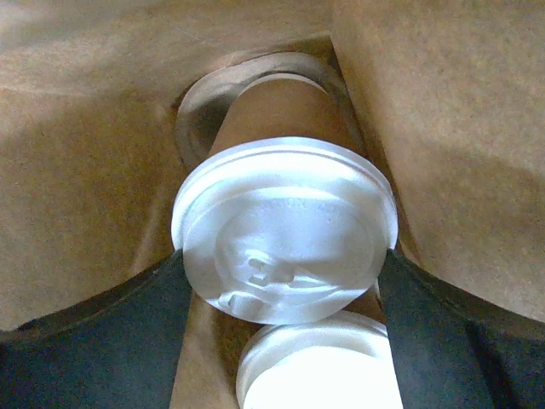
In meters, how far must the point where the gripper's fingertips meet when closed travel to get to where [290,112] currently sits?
0.06

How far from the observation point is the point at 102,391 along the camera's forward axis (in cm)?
7.6

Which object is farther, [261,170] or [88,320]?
[261,170]

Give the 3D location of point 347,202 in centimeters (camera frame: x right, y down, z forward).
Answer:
(2.5, -0.1, 12.1)

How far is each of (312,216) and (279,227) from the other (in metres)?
0.01

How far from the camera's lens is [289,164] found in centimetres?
11.7

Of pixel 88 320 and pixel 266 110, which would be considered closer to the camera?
pixel 88 320

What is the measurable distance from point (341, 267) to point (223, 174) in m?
0.06

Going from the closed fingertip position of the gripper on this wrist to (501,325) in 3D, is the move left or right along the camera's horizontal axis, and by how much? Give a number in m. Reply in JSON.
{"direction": "right", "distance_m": 0.040}

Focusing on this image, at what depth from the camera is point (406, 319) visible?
0.352 ft

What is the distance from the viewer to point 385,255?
0.13 metres

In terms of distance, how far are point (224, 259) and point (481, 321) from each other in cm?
8.7

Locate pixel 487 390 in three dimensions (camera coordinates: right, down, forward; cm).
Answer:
(3.9, 3.4, 6.4)

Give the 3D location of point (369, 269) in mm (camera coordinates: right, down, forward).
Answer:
(37, 25, 138)

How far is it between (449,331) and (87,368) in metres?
0.07

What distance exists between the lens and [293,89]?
187 mm

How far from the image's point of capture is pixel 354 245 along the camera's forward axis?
13.1 centimetres

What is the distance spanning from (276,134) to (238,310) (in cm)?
7.2

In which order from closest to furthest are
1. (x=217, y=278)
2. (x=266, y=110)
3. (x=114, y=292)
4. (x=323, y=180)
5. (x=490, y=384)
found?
1. (x=490, y=384)
2. (x=114, y=292)
3. (x=323, y=180)
4. (x=217, y=278)
5. (x=266, y=110)

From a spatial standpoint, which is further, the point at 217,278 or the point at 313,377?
the point at 313,377

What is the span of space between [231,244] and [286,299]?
0.04m

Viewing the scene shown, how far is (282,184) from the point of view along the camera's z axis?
0.12 metres

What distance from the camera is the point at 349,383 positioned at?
17.3cm

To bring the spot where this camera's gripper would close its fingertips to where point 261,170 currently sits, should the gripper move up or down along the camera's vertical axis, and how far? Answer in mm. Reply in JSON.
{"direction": "up", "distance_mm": 31}

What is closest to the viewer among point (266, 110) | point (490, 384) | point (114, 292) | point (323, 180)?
point (490, 384)

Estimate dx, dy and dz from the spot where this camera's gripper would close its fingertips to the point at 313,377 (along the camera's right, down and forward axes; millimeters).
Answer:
(15, 63, 26)

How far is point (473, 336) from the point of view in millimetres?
69
